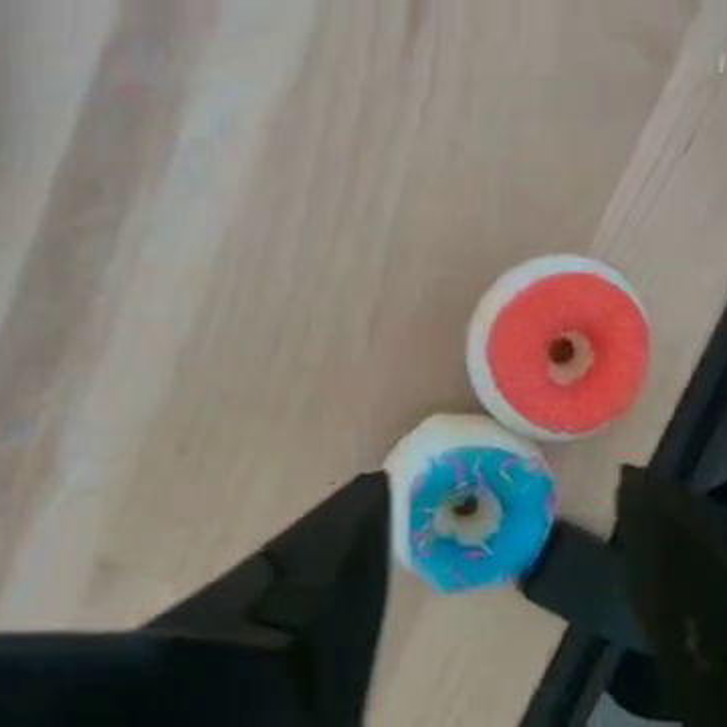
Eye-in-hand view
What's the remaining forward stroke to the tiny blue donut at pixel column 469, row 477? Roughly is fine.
2 in
